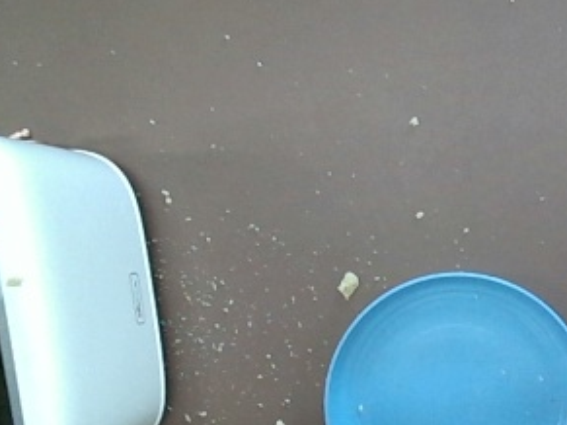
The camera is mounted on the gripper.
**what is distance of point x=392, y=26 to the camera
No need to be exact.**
The camera is 22 inches from point x=392, y=26.

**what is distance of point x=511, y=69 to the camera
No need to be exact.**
The camera is 22 inches from point x=511, y=69.

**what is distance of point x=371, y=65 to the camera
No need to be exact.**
The camera is 23 inches from point x=371, y=65.

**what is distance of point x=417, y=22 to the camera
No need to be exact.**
The camera is 22 inches from point x=417, y=22.

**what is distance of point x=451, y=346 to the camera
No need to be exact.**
The camera is 22 inches from point x=451, y=346.

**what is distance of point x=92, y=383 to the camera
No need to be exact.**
The camera is 19 inches from point x=92, y=383.

